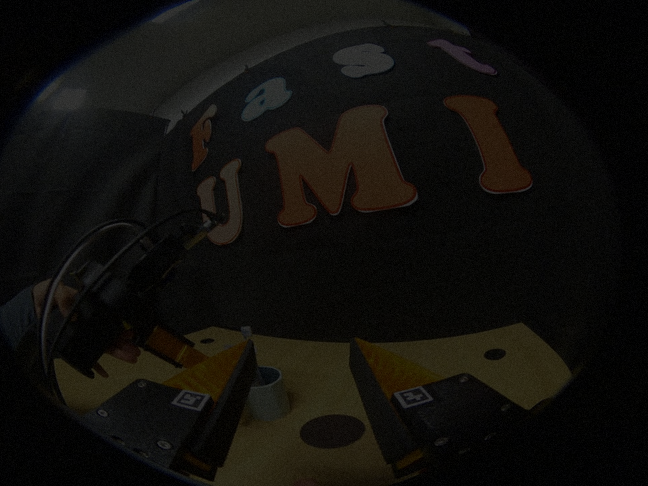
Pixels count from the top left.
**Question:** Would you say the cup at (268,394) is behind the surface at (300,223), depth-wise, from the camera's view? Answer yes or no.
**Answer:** no

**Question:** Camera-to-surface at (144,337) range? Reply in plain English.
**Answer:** About 15.1 cm from the camera.

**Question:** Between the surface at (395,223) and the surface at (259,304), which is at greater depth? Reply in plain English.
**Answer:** The surface at (259,304).

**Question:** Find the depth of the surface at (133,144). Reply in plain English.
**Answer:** Its depth is about 68.7 cm.

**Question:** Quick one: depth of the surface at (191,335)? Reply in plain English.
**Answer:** That's 60.7 cm.

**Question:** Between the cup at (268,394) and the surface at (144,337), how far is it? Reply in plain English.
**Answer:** Looks like 19.0 cm.

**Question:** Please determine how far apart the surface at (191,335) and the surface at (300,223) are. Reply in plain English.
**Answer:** approx 60.6 cm

